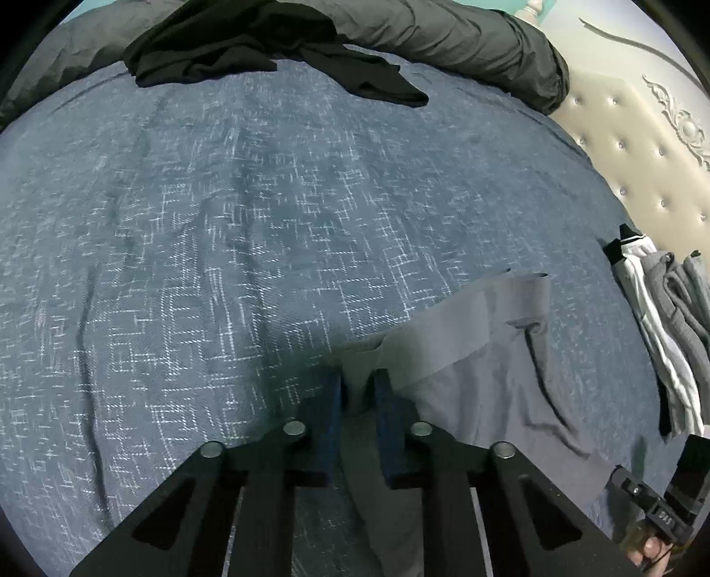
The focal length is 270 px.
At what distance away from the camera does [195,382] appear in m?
0.110

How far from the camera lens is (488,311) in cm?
16.9

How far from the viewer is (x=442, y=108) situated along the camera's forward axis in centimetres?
33.3

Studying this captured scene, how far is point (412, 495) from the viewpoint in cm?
11.4

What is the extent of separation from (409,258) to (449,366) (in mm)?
75

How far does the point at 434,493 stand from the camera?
0.168 ft

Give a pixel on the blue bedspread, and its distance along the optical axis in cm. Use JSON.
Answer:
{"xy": [266, 213], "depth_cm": 16.2}

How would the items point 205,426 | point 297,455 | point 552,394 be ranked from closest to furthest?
point 297,455 → point 205,426 → point 552,394

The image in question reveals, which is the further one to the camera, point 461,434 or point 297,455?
point 461,434

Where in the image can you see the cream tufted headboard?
[643,132]

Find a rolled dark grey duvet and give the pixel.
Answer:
[443,35]

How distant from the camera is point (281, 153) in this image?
0.191 m

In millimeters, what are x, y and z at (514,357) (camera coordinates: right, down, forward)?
(113, 39, 170)

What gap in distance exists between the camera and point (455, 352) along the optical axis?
0.153 m

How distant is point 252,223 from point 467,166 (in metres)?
0.246

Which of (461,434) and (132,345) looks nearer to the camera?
(132,345)

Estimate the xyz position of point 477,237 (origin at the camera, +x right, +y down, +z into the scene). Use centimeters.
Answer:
(10.3, -5.7, 21.3)

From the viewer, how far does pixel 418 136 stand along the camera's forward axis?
10.42 inches

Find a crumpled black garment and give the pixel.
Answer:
(249,48)

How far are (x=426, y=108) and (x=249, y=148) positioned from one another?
0.909 ft

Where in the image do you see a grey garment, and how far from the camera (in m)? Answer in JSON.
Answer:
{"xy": [488, 381], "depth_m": 0.155}

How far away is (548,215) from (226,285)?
1.219 feet
